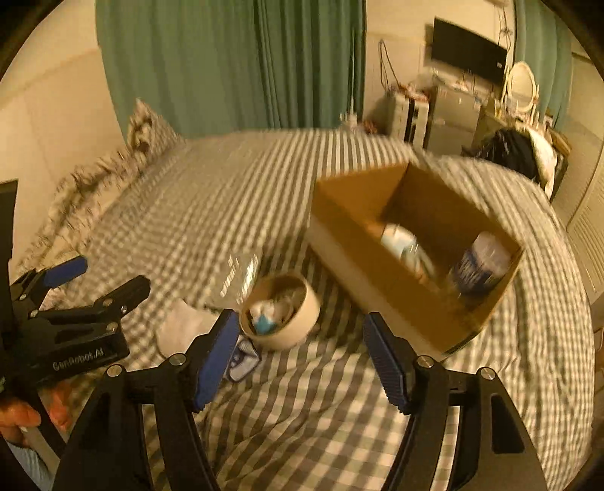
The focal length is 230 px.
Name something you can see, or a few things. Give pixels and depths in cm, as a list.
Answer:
- round cream bowl [281,313]: 23.6 cm
- white bottle [400,241]: 29.6 cm
- blue-labelled can [479,264]: 20.9 cm
- small dark-rimmed pouch [243,362]: 22.3 cm
- open cardboard box [407,294]: 16.9 cm

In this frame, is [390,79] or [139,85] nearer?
[139,85]

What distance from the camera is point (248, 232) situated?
0.375 m

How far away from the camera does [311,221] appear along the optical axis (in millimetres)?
267

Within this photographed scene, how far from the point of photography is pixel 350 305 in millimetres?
273

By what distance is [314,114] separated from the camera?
1.937 metres

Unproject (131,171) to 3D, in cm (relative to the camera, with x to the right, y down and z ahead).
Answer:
(-41.6, -20.1, 43.3)

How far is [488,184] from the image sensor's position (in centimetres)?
42.4

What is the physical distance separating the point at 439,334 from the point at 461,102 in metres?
1.892

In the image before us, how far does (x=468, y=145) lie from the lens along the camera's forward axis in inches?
54.10

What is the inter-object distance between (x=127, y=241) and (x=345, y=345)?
42.8cm

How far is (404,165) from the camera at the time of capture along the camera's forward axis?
308 mm

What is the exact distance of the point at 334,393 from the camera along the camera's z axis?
174mm

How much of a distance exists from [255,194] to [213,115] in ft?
3.843

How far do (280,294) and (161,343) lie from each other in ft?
0.533

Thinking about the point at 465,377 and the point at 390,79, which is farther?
the point at 390,79

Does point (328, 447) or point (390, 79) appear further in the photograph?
point (390, 79)

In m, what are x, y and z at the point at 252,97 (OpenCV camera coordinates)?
(-0.422, -1.330, 1.631)
